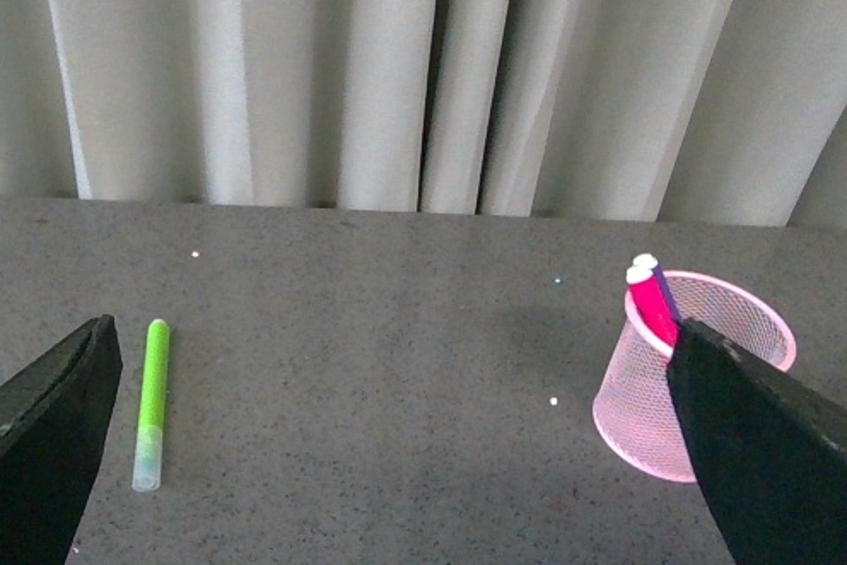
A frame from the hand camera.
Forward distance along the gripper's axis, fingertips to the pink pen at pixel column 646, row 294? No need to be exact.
0.24 m
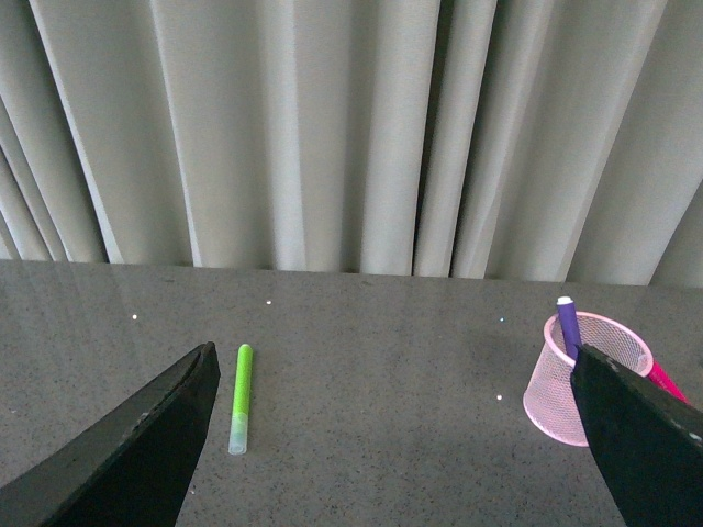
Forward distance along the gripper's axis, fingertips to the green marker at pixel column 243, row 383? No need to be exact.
0.25 m
